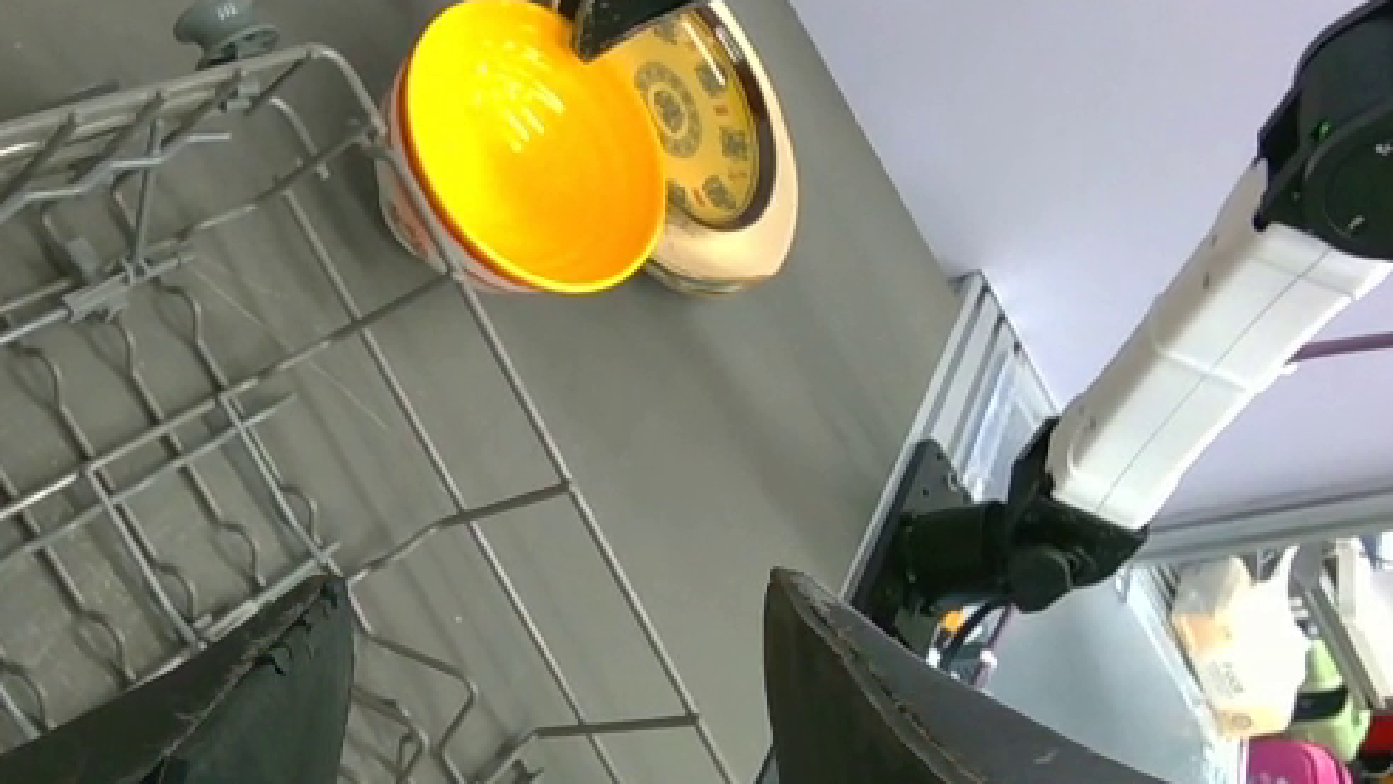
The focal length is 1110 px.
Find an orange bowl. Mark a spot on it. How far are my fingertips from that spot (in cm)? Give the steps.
Where the fingertips would meet: pixel (553, 600), depth ≈ 14.9 cm
Orange bowl: pixel (528, 142), depth ≈ 48.2 cm
Ahead = object depth - fingertip depth = 48.2 - 14.9 = 33.3 cm
Right of the fingertips ≈ -0.9 cm
Down from the fingertips ≈ -15.6 cm
Distance = √(ahead² + right² + down²) = √(33.3² + (-0.9)² + (-15.6)²) = 36.8 cm
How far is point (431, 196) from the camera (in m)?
0.411
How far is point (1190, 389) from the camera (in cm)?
53.2
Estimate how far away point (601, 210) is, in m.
0.486
